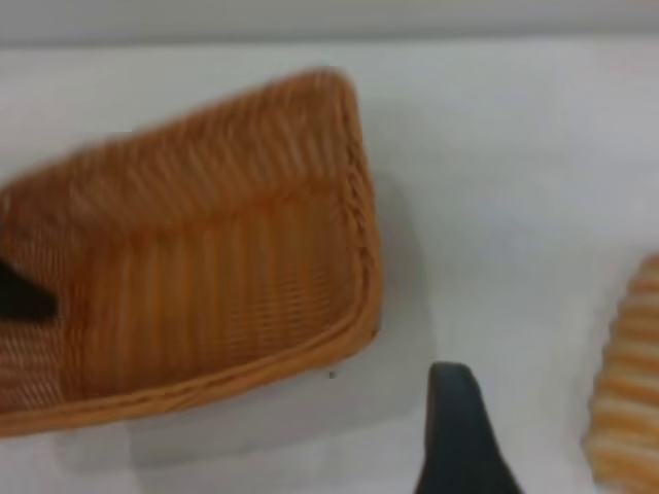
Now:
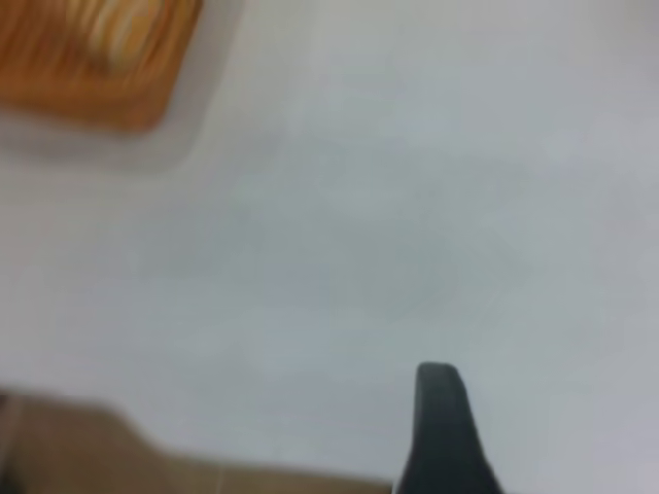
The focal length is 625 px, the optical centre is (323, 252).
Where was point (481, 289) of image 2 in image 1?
out of view
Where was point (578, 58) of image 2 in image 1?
out of view
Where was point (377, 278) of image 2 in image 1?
out of view
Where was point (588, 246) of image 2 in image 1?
out of view
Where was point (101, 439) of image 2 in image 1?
out of view
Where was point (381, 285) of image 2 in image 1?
out of view
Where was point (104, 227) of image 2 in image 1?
out of view
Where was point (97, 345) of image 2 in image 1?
out of view
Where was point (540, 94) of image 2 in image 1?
out of view
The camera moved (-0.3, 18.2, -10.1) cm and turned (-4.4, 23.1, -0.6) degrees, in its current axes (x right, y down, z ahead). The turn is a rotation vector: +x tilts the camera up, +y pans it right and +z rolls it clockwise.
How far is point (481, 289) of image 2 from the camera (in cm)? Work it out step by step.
Same point in image 1: out of view, so can't triangulate
Depth ≈ 44.0 cm
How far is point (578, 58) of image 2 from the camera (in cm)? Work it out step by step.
Same point in image 1: out of view, so can't triangulate
Depth ≈ 52.1 cm
